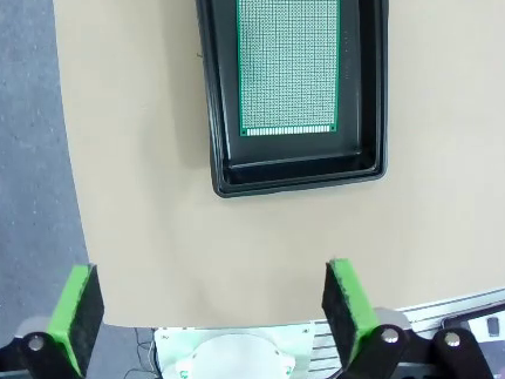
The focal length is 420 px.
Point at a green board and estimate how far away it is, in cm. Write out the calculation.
Location: (288, 19)
Edge pixels: (238, 59), (338, 59)
Apparent span = 338 − 238 = 100 px
True span ≈ 7.8 cm
Distance from the camera = focal length × true span ÷ apparent span = 420 × 7.8 ÷ 100 = 32.8 cm
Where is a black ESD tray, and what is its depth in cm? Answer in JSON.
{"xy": [250, 164], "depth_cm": 34.3}
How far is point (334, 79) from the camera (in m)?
0.321
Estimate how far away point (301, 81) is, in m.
0.322
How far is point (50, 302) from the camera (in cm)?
147.8
